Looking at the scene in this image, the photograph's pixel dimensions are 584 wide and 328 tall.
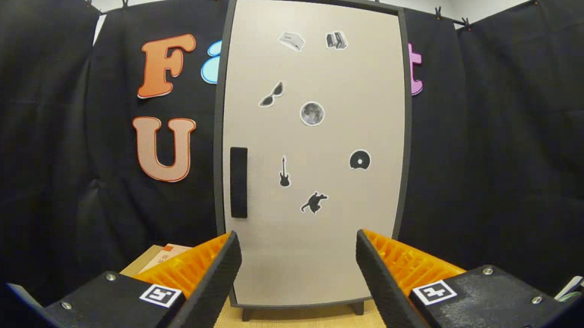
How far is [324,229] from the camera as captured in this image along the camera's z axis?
0.450 m

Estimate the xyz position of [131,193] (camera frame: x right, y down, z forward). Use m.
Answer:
(-0.742, 0.181, 0.977)

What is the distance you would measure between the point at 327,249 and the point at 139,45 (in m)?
1.194

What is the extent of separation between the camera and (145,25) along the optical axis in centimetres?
86.0

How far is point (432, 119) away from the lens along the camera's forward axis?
1.080m

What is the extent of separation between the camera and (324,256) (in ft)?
1.512

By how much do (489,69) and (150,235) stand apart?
1.787 metres

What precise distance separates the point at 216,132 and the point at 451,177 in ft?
3.695

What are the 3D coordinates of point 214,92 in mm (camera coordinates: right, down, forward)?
(-313, -318, 915)

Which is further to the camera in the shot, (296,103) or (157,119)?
(157,119)

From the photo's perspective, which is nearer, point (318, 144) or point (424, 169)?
point (318, 144)

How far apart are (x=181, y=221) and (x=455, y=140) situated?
1.338 metres

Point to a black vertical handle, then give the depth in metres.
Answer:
(238,182), 0.403 metres

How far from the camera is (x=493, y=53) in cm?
70.7

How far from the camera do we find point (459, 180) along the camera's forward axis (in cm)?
100.4

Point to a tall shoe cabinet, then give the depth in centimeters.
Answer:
(312, 153), 42.3 centimeters

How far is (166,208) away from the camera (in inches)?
38.86

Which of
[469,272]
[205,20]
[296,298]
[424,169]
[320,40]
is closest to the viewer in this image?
[469,272]

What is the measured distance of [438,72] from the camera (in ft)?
3.404
